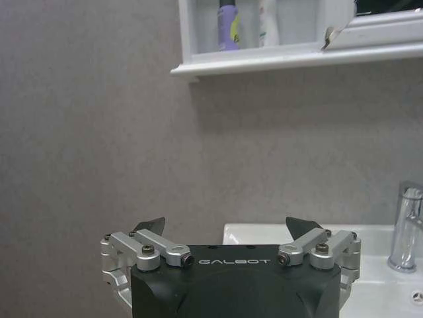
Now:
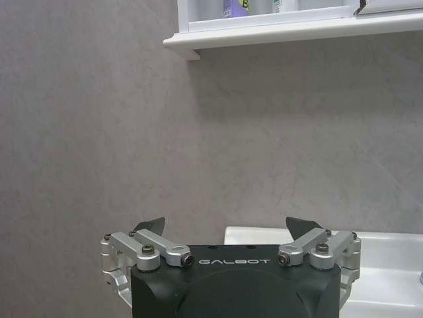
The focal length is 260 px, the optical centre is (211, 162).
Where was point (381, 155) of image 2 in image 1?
[353, 159]
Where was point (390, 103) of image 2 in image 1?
[358, 116]
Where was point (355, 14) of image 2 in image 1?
[322, 49]
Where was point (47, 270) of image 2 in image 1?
[64, 269]
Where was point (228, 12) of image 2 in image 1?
[222, 46]
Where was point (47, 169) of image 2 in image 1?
[66, 178]
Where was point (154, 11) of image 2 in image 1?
[161, 42]
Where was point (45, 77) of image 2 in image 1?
[66, 98]
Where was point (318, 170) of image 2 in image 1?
[301, 173]
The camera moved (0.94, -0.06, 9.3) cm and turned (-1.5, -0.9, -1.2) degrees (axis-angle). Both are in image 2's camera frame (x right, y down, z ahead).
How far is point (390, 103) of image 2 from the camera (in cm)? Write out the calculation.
Same point in image 1: (358, 116)
Lens distortion: small
With the camera's turn undone = (358, 116) rotated by (1.5, 0.9, 1.2) degrees = (365, 112)
Disparity in x = 365 - 390 = -25 px
Pixels from centre = 365 - 211 = 154 px
Depth = (focal length × move right - pixels from centre × move ahead) / disparity = (260 × 0.94 - 154 × 9.3) / (-25) = (244.4 - 1432.2) / (-25) = -1187.8 / (-25) = 47.5 cm
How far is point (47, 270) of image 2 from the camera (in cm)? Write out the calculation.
Same point in image 1: (64, 269)
Lens distortion: small
With the camera's turn undone = (64, 269) rotated by (1.5, 0.9, 1.2) degrees = (69, 257)
Disparity in x = 69 - 47 = 22 px
Pixels from centre = 69 - 211 = -142 px
Depth = (focal length × move right - pixels from centre × move ahead) / disparity = (260 × 0.94 - (-142) × 9.3) / 22 = (244.4 - (-1320.6)) / 22 = 1565 / 22 = 71.1 cm
